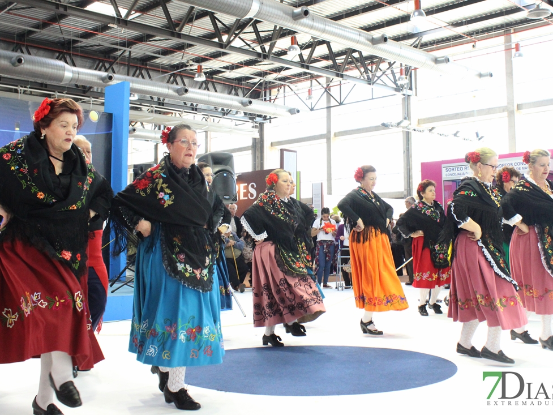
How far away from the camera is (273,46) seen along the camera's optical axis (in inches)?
452

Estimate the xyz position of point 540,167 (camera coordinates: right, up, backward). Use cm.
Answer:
(200, 30, -440)

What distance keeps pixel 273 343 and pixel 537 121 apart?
12.2 meters

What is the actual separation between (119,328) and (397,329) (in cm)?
261

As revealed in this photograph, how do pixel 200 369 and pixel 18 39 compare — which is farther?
pixel 18 39

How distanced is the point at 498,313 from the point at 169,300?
2.08m

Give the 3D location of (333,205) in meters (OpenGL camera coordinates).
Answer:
(1.30, 0.04, -13.13)

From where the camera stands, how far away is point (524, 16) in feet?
42.4

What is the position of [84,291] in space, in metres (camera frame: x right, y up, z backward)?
(-0.90, -0.39, -2.66)

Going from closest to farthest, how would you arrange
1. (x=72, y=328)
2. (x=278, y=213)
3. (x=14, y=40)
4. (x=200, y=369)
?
(x=72, y=328)
(x=200, y=369)
(x=278, y=213)
(x=14, y=40)

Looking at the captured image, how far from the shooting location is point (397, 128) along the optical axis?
1671cm

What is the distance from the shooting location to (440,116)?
1589 cm

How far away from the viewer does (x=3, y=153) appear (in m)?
2.46

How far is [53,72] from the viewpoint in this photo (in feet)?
35.1

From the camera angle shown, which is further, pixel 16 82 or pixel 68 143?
pixel 16 82

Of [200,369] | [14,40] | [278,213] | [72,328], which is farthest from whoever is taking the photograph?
[14,40]

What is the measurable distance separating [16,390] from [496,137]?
14.2 meters

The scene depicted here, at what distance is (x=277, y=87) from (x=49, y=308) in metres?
16.5

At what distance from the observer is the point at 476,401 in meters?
2.85

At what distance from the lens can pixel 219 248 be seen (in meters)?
3.25

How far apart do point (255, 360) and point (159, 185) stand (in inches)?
66.5

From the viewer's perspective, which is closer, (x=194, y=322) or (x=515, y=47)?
(x=194, y=322)

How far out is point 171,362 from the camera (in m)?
2.68
